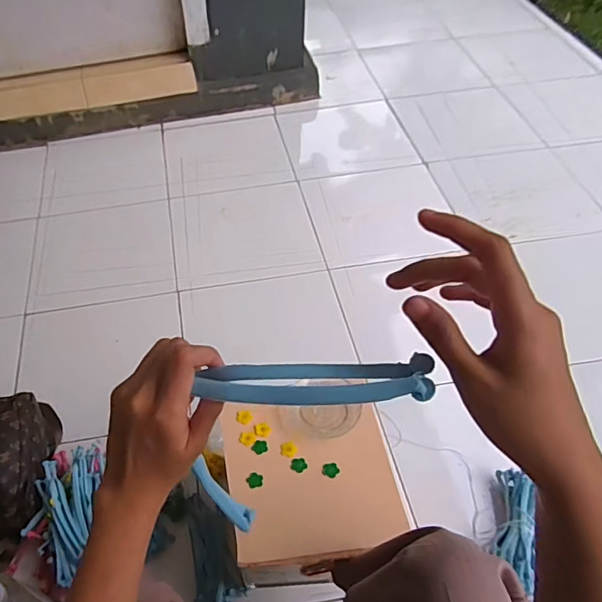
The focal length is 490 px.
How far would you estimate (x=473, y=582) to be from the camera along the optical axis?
420 millimetres

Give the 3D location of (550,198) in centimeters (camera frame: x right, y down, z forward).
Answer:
(63.9, -24.3, 144.8)

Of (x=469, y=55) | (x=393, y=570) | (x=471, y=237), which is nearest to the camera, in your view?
(x=471, y=237)

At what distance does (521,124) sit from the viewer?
1.691 metres

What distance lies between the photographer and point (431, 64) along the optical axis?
6.992ft

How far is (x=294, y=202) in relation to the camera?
4.786 ft

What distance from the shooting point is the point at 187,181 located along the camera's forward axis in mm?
1483

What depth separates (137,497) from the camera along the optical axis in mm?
301

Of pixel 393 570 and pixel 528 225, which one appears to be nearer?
pixel 393 570

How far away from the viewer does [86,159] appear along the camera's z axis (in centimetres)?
159.6

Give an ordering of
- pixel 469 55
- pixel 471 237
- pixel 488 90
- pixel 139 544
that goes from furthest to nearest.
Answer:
pixel 469 55, pixel 488 90, pixel 139 544, pixel 471 237

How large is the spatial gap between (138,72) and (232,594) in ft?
5.209

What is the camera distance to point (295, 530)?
61.6cm

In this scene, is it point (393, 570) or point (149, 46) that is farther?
point (149, 46)

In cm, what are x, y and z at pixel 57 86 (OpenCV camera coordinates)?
(-79.1, -66.3, 164.3)

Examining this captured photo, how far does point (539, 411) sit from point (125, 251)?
1.252 m

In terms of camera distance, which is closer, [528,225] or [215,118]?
[528,225]

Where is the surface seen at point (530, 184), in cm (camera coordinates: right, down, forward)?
(58.5, -27.9, 144.7)

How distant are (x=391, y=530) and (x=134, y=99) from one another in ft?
5.119

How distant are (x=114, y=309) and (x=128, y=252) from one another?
0.199 meters

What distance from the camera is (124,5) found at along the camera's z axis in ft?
5.302

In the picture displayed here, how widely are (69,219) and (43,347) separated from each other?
46.5 cm

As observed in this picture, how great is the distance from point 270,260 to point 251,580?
0.806 m
